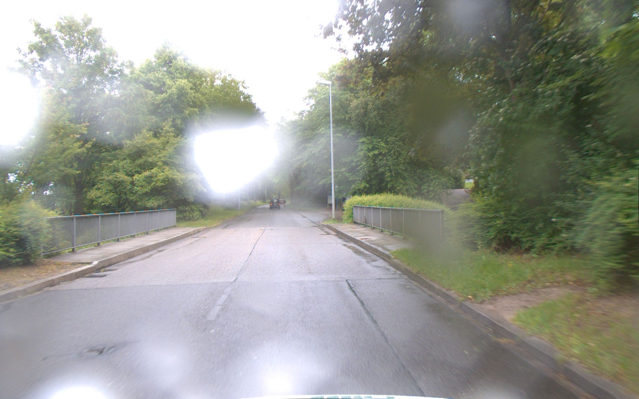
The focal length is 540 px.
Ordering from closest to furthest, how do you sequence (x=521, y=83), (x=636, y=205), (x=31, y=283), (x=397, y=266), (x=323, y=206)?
(x=636, y=205) → (x=31, y=283) → (x=521, y=83) → (x=397, y=266) → (x=323, y=206)

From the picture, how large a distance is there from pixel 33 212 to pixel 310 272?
6639 mm

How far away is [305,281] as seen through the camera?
33.5 ft

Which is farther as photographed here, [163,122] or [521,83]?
[163,122]

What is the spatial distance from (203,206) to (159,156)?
36.6 feet

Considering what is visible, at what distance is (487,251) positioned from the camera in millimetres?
11733

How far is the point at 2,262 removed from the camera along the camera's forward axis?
10799 mm

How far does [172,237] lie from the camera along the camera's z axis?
2186cm

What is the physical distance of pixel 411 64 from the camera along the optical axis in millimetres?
12657

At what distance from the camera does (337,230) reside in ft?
86.4

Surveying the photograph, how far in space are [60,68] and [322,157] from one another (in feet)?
58.2

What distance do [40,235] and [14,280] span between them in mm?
1887

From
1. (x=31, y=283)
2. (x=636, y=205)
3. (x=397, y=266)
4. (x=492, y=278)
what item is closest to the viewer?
(x=636, y=205)

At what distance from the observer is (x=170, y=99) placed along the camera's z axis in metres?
39.5

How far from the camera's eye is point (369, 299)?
8.39 metres

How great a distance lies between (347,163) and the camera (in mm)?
38546

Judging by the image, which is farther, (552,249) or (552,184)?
(552,184)

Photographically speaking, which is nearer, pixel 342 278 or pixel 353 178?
pixel 342 278

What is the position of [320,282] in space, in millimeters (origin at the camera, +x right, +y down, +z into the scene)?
(-66, 1516, 9881)

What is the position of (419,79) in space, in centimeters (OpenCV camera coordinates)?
(268, -316, 1522)

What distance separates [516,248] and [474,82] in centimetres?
500

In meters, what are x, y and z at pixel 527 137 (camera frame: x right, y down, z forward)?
(3.80, -1.06, 10.07)

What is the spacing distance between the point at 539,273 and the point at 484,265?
1.13m
